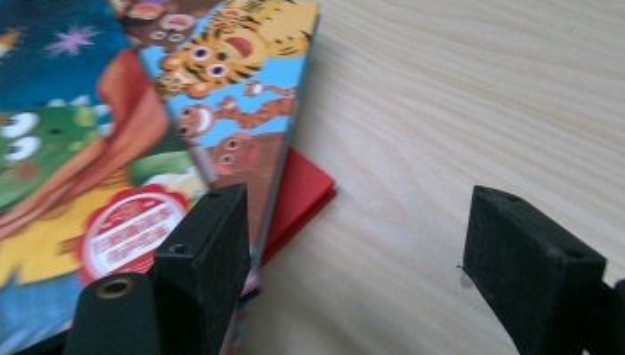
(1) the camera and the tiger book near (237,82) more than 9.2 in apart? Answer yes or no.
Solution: No
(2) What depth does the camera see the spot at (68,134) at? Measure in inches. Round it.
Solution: 6 in
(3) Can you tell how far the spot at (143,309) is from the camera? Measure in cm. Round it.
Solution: 6 cm
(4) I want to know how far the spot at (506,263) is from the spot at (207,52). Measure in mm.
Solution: 151 mm
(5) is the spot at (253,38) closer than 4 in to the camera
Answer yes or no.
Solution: No
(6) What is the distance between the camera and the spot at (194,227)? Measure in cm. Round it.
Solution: 7 cm
